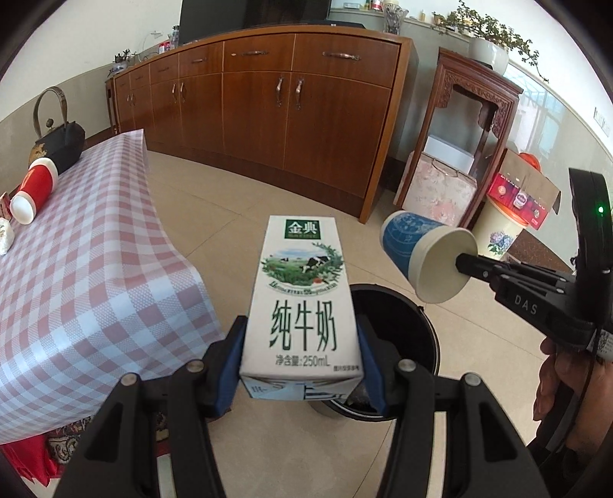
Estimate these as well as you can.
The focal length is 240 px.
In the depth comparison of the paper cup at x=425, y=257 and the milk carton at x=303, y=298, the closer one is the milk carton.
From the black trash bin at x=417, y=318 to the milk carton at x=303, y=298 it is 34.8 centimetres.
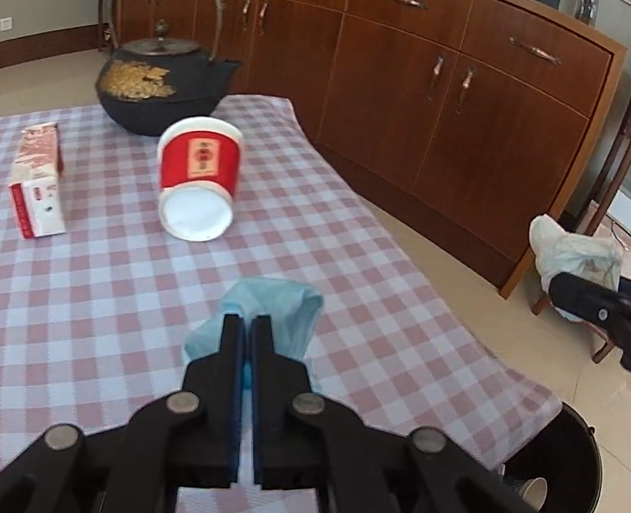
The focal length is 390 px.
In the depth comparison of the red cup at x=201, y=186 and pixel x=451, y=476, the closer one is pixel x=451, y=476.
From the wad at x=571, y=254 to the blue mask at x=278, y=313 it is 15.3 centimetres.
